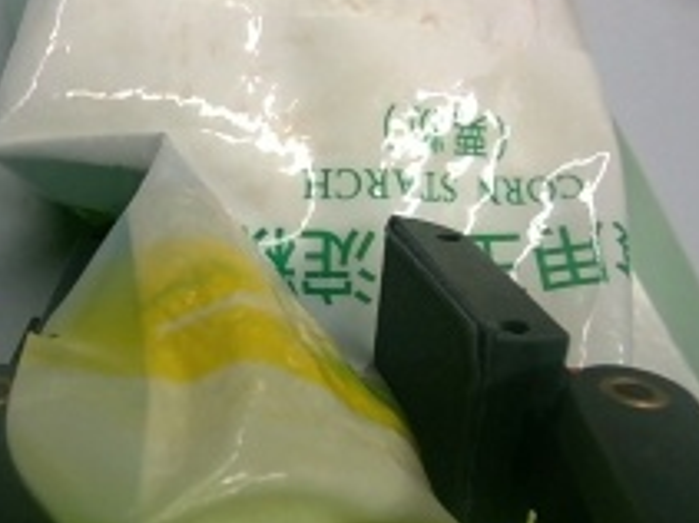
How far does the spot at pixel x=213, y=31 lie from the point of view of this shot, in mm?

123 millimeters

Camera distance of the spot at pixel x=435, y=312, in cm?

9.3 centimeters

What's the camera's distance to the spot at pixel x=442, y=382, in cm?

9.1 centimeters

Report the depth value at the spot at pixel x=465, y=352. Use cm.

8.6 centimeters

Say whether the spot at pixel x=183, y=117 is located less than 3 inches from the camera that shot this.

no

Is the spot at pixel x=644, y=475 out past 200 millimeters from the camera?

no

